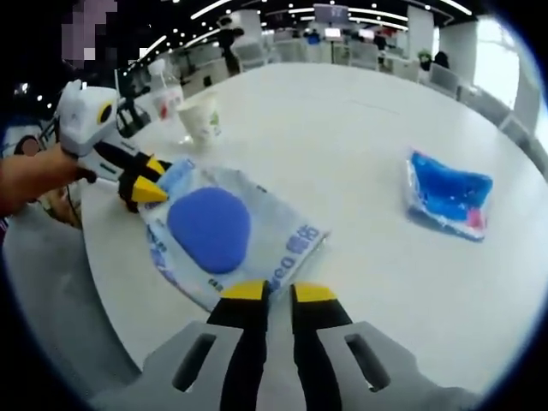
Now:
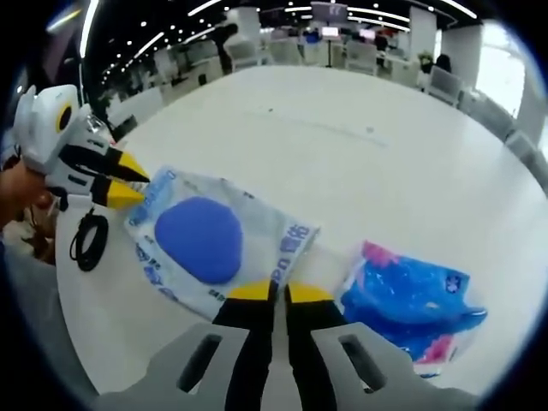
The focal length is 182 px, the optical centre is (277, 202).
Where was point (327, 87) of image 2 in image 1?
[348, 79]
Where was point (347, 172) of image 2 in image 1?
[383, 125]
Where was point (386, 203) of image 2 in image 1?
[412, 140]
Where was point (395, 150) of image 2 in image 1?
[409, 117]
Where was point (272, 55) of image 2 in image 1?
[280, 55]
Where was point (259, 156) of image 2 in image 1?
[321, 115]
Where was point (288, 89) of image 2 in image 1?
[317, 79]
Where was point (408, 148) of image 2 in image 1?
[418, 117]
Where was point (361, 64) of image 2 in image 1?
[364, 63]
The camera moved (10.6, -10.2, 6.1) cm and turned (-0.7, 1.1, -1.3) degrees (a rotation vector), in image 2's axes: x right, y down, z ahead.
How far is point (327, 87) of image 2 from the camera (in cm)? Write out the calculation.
In image 1: (348, 79)
Lens distortion: too large to triangulate
Depth by eye ≈ 43.2 cm
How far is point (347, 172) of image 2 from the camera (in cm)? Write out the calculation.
In image 1: (383, 125)
Lens distortion: too large to triangulate
Depth by eye ≈ 20.7 cm
